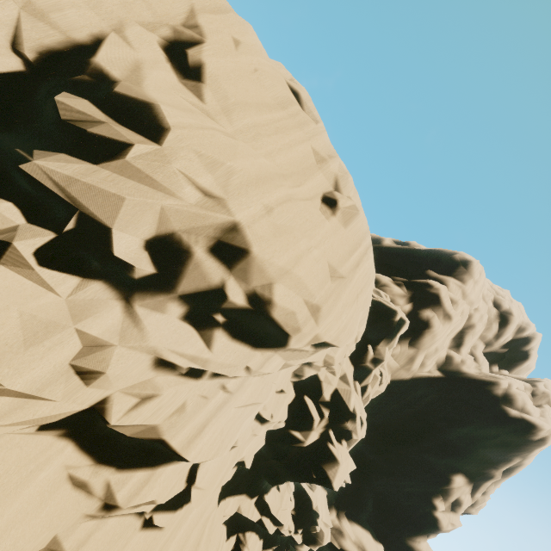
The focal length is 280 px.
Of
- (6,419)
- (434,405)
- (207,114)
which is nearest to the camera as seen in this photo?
(6,419)

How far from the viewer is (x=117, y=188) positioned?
487cm

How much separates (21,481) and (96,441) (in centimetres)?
127

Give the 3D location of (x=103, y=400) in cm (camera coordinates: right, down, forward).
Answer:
(-344, 251, 551)

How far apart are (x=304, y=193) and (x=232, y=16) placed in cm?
548

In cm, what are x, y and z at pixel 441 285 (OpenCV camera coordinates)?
(1373, 82, 2283)

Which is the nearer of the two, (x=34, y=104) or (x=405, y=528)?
(x=34, y=104)

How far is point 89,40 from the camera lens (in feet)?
19.4

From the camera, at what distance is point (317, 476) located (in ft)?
42.8

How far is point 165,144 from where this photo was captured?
5.21m

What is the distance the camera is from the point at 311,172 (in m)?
9.31

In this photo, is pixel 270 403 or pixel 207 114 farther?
pixel 270 403

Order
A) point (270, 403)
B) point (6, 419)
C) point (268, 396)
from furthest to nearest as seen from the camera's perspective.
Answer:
point (270, 403)
point (268, 396)
point (6, 419)

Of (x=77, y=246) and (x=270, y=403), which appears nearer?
(x=77, y=246)

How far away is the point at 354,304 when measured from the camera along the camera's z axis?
916 centimetres

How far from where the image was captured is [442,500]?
26.5 meters

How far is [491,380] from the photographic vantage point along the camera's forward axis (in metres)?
24.1

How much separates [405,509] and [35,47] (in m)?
39.2

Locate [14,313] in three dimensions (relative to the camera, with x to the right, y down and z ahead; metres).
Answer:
(-4.33, 0.63, 4.56)

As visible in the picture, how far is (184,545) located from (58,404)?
9.29 m

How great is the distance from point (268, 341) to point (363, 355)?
36.8 ft

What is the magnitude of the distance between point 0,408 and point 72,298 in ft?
6.46

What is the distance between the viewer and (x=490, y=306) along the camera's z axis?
89.2 ft
